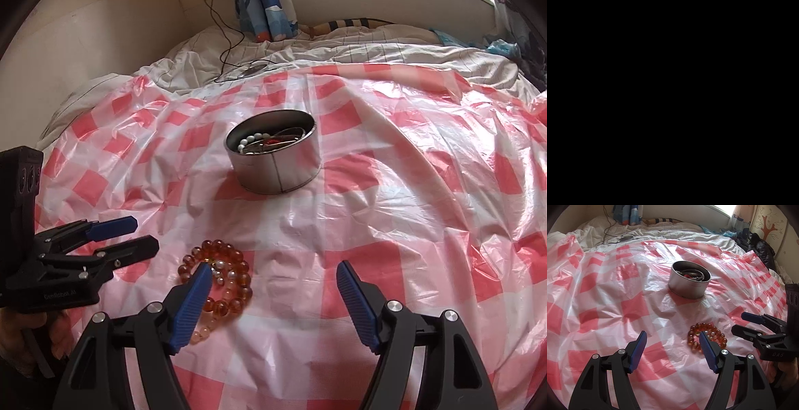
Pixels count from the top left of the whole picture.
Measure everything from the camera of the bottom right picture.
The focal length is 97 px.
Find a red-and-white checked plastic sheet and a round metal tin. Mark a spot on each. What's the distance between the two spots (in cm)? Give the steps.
Red-and-white checked plastic sheet: pixel (610, 299), depth ~ 17.5 cm
Round metal tin: pixel (685, 287), depth ~ 19.6 cm
Gap across the image ~ 16.1 cm
Depth gap = 19.6 - 17.5 = 2.1 cm
Total distance = sqrt(gap across the image**2 + depth gap**2) = sqrt(16.1**2 + 2.1**2) = 16.2 cm
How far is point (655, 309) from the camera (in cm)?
18.1
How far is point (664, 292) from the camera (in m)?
0.208
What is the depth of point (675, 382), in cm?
10.0
